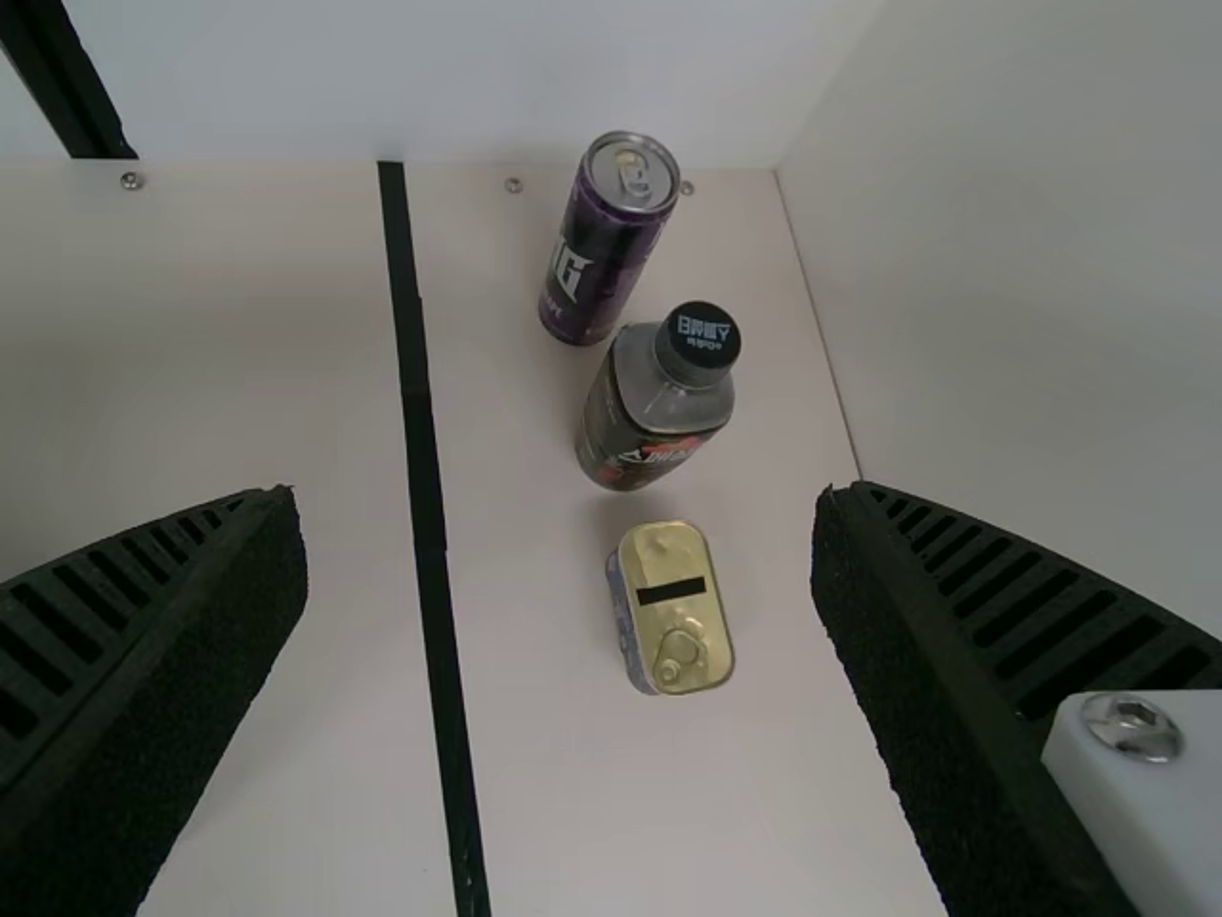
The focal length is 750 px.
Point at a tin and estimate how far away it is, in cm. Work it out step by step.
Location: (673, 608)
Edges: (646, 524), (688, 691)
Apparent span = √((688 − 646)² + (691 − 524)²) = 172 px
Physical span ≈ 9.8 cm
Distance from the camera = focal length × physical span / apparent span = 750 × 9.8 / 172 = 42.7 cm
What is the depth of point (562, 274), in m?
0.468
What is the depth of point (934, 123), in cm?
45.5
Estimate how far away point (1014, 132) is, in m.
0.401
